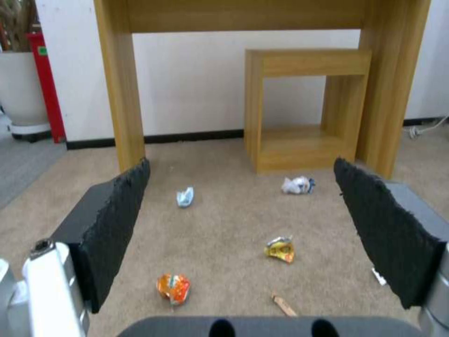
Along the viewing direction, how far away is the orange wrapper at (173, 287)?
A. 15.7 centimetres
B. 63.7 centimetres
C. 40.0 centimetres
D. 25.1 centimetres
B
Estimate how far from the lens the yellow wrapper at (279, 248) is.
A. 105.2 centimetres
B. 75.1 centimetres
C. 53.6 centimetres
B
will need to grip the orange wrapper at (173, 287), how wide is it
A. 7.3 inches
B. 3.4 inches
B
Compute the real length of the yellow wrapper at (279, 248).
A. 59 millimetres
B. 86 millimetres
B
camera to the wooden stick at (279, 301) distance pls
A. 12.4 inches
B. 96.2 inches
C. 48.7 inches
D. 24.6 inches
D
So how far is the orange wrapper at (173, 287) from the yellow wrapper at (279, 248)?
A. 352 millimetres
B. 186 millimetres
A
